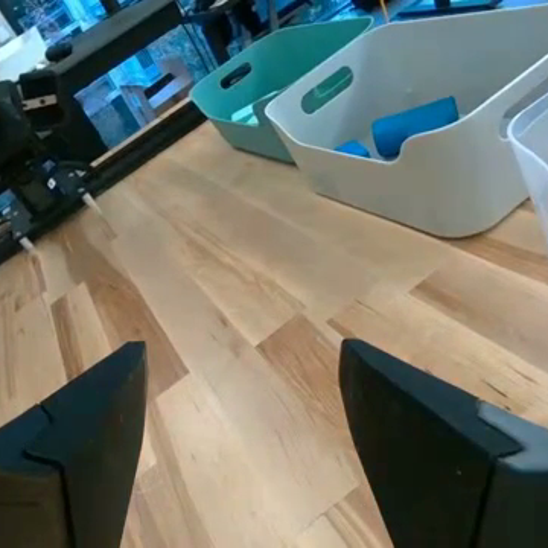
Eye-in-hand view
- The blue block at (434, 114): how far in front of the fingers, along the direction the hand points? Round it.
- approximately 12 inches
- Relative to the gripper, how far over to the left or right is the blue block at (434, 114)? Round it.
- 6 inches to the right
- Point the gripper at the blue block at (434, 114): going by the camera picture, up or down?
- up
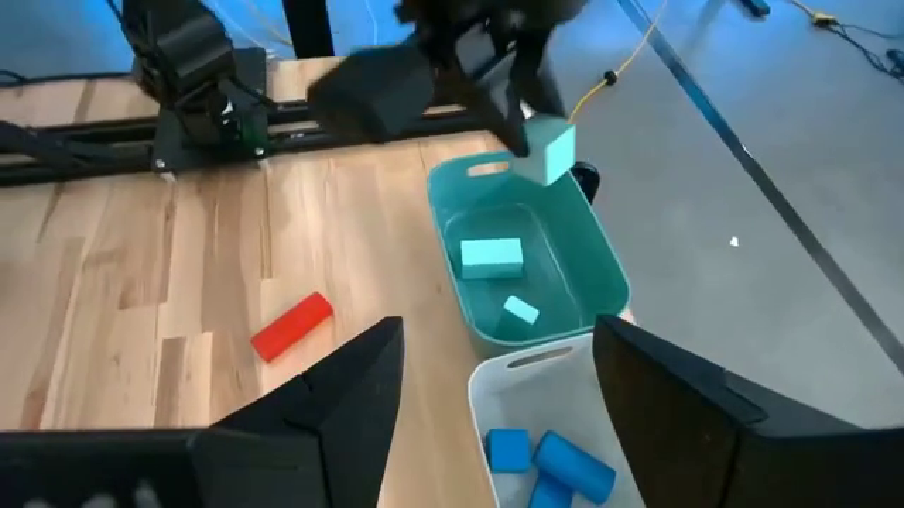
- The red block at (287, 330): how far in front of the fingers, along the direction the hand points? Round it.
- approximately 11 inches
- Relative to the gripper, how far over to the left or right is the red block at (287, 330)? Round it.
- 7 inches to the left
- Point the gripper at the blue block at (506, 439): going by the camera picture, up or down?
- down
